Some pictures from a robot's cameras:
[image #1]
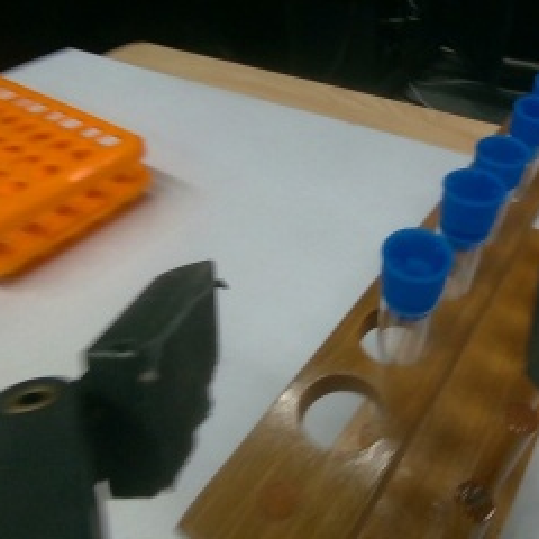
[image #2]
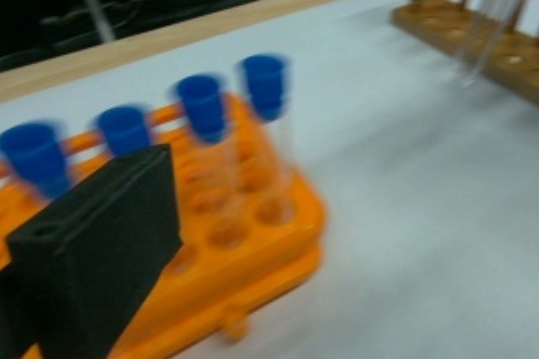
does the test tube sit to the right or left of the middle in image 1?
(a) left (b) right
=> (b)
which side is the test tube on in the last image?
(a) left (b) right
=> (a)
